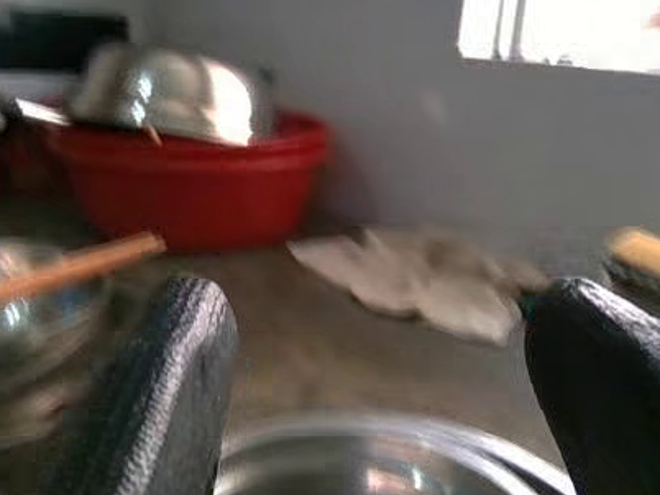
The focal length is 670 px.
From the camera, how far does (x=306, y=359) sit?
42.3cm

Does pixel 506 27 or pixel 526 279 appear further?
pixel 506 27

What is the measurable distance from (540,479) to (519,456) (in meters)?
0.015

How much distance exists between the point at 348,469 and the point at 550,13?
1.994 feet

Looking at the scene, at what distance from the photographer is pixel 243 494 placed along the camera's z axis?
0.806ft

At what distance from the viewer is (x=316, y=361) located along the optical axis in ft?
1.385

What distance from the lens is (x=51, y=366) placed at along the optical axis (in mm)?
294

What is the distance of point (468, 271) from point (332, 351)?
0.191 m

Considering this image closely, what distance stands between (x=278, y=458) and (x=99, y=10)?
0.889 meters

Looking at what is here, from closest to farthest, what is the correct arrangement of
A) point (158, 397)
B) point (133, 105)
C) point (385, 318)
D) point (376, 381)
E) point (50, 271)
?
point (158, 397)
point (50, 271)
point (376, 381)
point (385, 318)
point (133, 105)

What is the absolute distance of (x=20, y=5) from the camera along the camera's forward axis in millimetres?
901

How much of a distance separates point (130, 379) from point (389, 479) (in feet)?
0.683

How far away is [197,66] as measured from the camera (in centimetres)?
60.2

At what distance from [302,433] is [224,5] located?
2.381 feet

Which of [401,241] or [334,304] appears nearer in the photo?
[334,304]

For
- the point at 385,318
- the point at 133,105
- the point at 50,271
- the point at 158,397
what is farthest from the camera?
the point at 133,105

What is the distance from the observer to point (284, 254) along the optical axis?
618 millimetres

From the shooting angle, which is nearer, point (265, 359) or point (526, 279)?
point (265, 359)

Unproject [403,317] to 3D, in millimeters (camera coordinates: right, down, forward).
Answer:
(56, 52, 500)

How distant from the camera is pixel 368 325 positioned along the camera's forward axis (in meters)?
0.484

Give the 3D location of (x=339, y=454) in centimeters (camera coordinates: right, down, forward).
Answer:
(0.4, 8.2, 26.2)

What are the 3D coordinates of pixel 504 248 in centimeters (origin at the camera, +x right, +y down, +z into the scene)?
(16.4, 0.0, 61.8)

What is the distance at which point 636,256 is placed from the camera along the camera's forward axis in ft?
1.350
